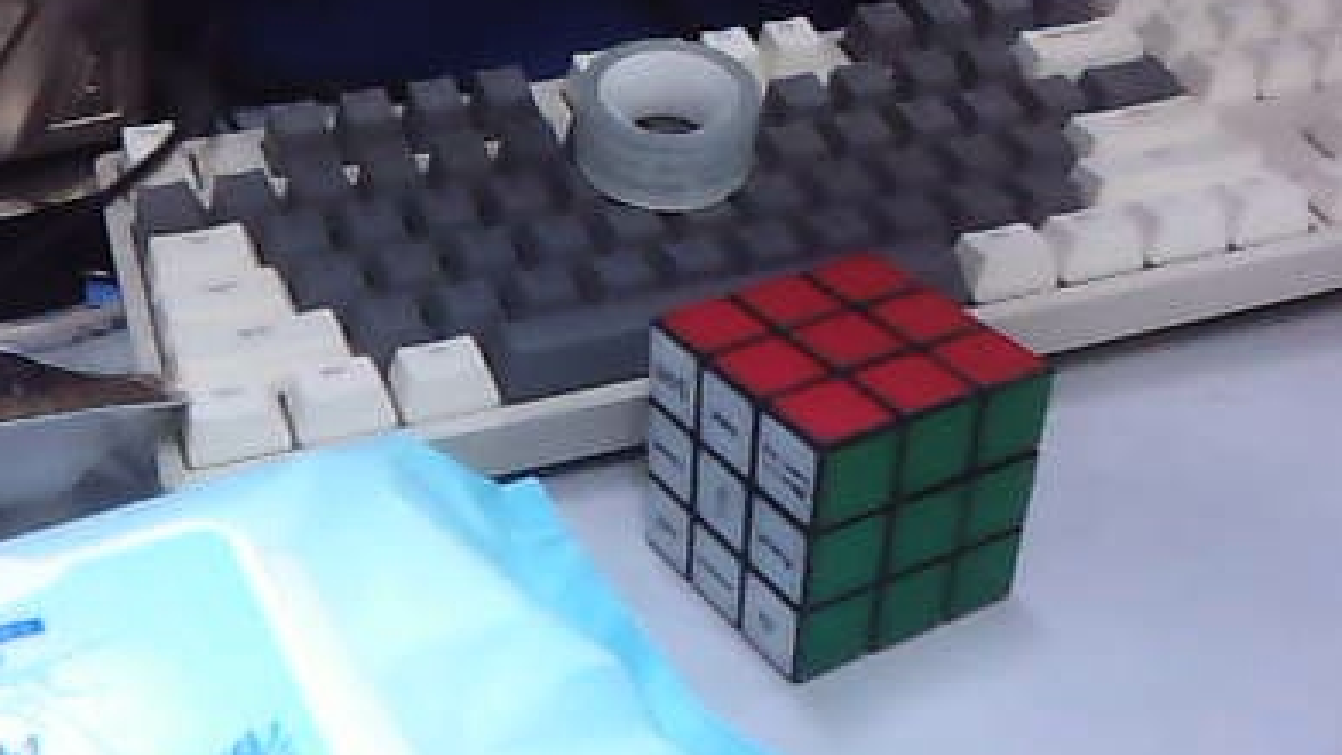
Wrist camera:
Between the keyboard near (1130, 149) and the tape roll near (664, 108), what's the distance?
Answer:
12.2 cm
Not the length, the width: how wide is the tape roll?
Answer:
4.6 cm
